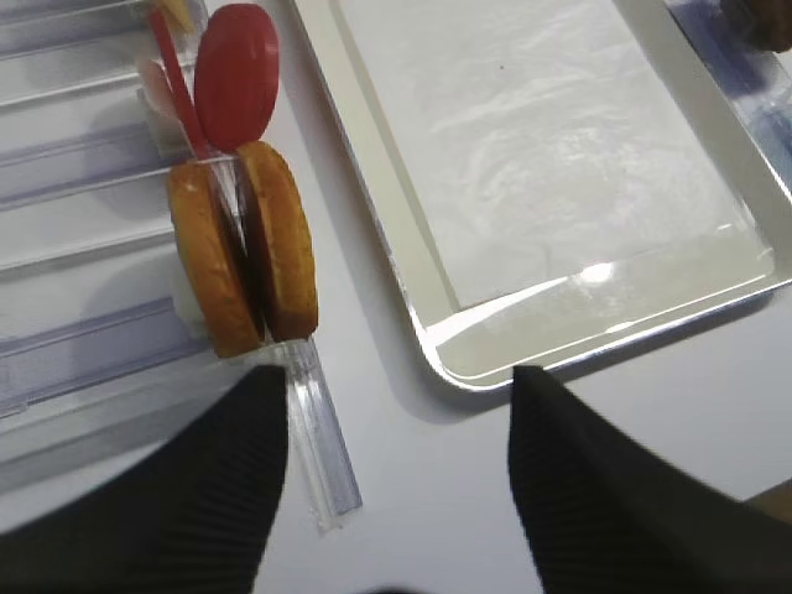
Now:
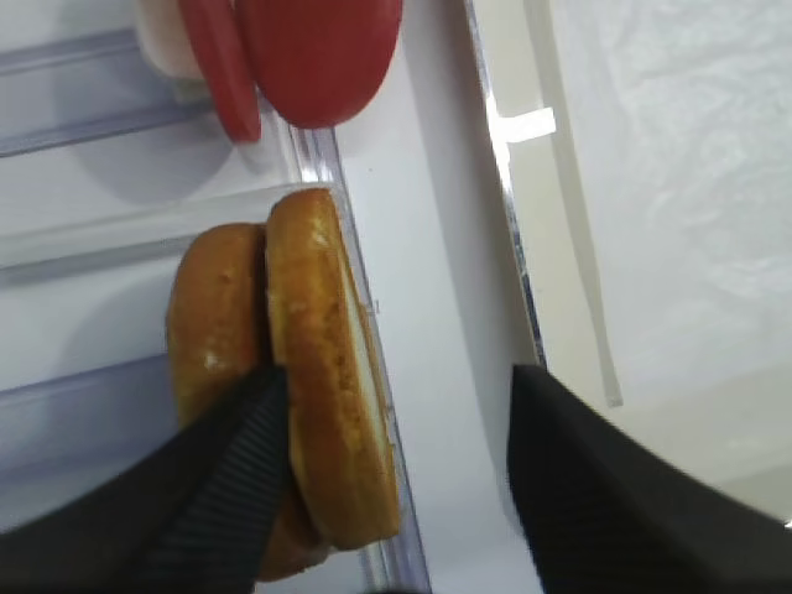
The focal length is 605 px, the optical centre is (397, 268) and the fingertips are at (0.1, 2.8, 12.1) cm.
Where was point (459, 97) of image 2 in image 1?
[328, 133]
